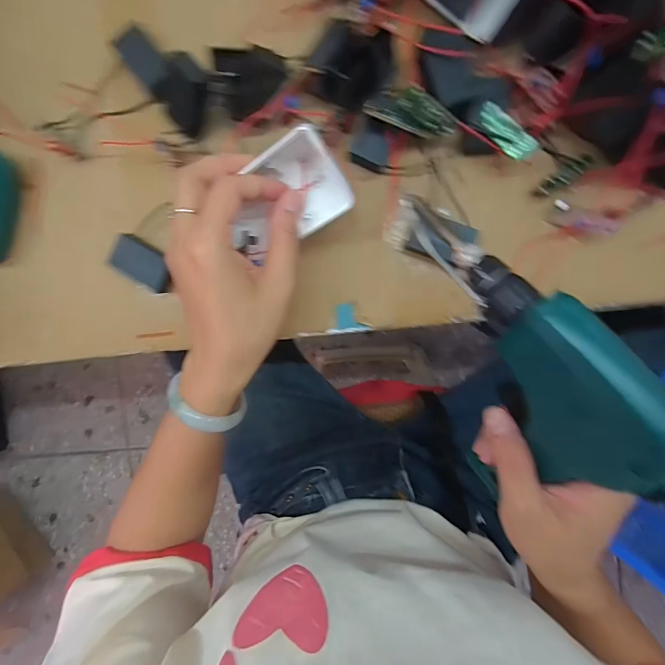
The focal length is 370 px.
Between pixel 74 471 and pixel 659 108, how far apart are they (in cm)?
146.9

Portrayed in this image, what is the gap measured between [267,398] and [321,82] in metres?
0.332

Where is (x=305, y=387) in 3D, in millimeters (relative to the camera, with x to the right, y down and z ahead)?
(-37, 74, 503)

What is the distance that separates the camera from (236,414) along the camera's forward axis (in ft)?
0.880

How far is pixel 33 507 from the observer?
1.129m

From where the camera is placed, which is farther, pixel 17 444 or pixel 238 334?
pixel 17 444

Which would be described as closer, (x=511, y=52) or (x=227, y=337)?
(x=227, y=337)

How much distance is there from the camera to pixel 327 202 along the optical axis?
247 mm

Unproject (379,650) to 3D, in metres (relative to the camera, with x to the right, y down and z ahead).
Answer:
(0.025, 0.171, 0.203)

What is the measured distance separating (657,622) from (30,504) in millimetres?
1901

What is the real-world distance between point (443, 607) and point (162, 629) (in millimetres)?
180

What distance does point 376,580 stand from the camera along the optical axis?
24.1 centimetres

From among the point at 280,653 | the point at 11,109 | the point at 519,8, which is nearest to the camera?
the point at 280,653

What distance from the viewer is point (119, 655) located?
213 millimetres

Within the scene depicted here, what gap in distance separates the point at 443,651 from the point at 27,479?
137.4 cm

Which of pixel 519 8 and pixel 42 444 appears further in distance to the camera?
pixel 42 444

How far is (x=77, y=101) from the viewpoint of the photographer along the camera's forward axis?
28.9cm

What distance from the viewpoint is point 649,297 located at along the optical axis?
0.290 m

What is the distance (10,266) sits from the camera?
317 mm

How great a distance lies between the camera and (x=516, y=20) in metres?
0.255

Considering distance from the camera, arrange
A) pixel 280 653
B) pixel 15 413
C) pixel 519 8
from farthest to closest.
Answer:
pixel 15 413 > pixel 519 8 > pixel 280 653

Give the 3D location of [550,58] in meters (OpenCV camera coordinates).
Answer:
(0.148, -0.187, 0.255)

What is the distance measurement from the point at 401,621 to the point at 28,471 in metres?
1.343
